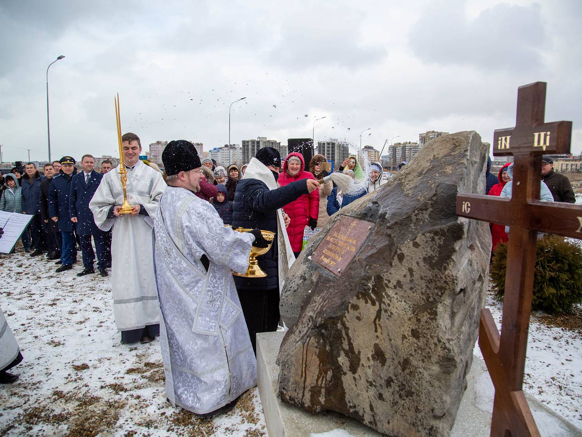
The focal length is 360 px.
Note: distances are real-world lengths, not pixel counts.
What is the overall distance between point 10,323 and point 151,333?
1.89 m

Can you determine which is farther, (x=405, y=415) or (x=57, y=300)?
(x=57, y=300)

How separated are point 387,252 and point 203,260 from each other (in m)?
1.42

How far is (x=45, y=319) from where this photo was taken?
449 cm

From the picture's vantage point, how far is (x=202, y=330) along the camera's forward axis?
2.48m

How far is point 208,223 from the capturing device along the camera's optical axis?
8.21 feet

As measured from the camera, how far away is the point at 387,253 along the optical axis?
1.88 m

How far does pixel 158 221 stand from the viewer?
2.61m

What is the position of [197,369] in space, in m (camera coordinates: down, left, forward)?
(1.05, 0.65, 2.51)

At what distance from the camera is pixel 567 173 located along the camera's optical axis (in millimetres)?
41370

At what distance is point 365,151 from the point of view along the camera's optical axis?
5.24 metres

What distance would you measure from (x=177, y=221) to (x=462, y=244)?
70.3 inches

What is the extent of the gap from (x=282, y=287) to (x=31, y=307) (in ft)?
13.3

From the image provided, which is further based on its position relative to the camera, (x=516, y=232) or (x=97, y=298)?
(x=97, y=298)

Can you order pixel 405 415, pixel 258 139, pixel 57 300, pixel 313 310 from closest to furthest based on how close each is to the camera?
pixel 405 415, pixel 313 310, pixel 57 300, pixel 258 139

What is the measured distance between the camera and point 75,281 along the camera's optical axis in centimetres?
609

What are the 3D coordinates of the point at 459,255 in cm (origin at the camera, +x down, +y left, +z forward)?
(18, -82, 173)

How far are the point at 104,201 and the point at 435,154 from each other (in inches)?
137

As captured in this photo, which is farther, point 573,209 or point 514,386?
point 514,386

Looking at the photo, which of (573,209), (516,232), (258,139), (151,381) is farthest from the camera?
(258,139)

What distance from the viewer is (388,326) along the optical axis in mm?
1791

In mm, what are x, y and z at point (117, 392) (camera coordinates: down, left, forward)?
(1410, 1409, 2942)

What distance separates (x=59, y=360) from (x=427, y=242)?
3.62m
